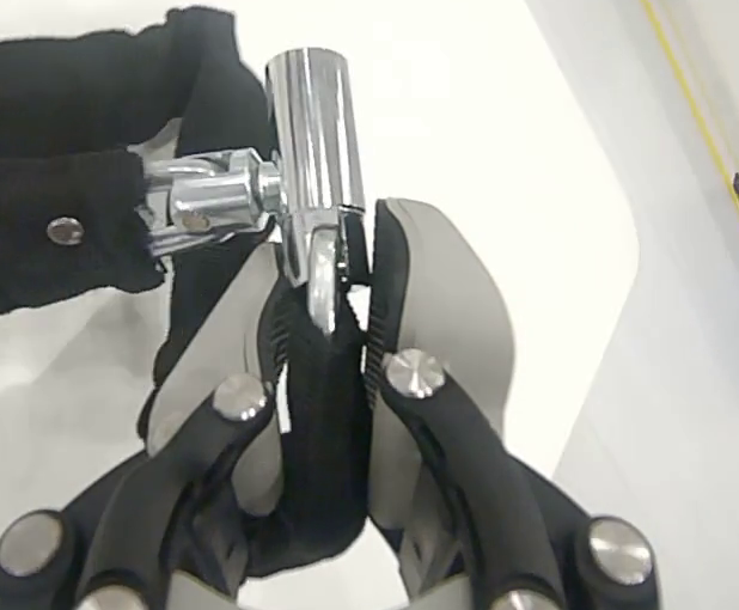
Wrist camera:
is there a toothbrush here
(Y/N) N
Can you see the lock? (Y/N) Y
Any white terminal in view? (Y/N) N
